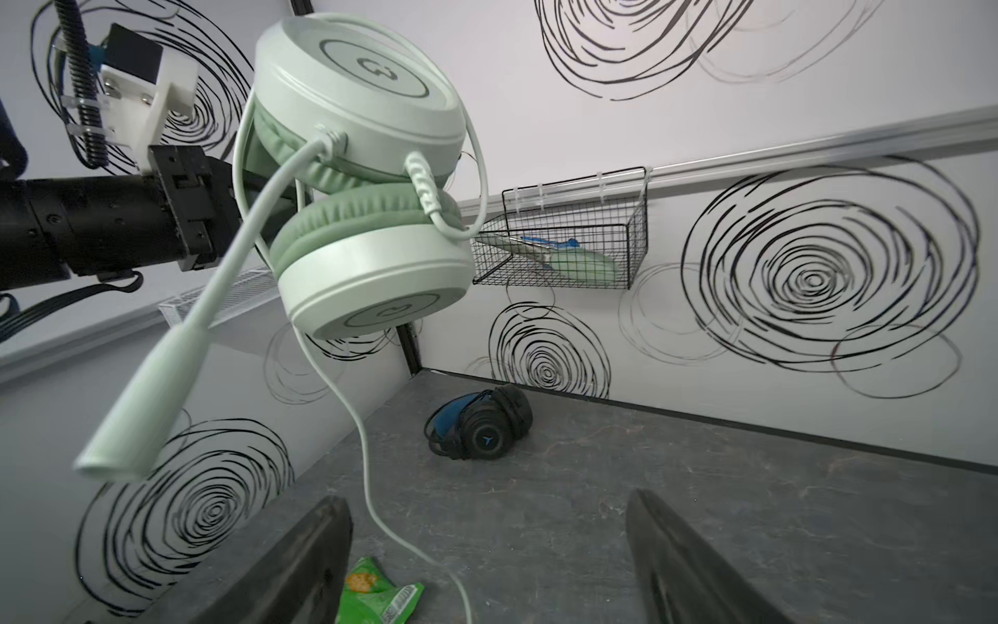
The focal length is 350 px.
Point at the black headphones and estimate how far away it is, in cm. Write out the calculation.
Pixel: (480, 423)
Opposite edges: (428, 440), (531, 413)
Size in pixels = √((531 − 428)² + (440 − 413)²) = 106 px
Real size ≈ 21.0 cm
Depth = focal length × real size / size in pixels = 350 × 21.0 / 106 = 69.3 cm
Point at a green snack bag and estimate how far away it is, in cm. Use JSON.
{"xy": [372, 601], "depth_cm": 43.4}
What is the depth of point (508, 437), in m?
0.64
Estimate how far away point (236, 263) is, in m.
0.10
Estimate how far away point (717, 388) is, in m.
0.65
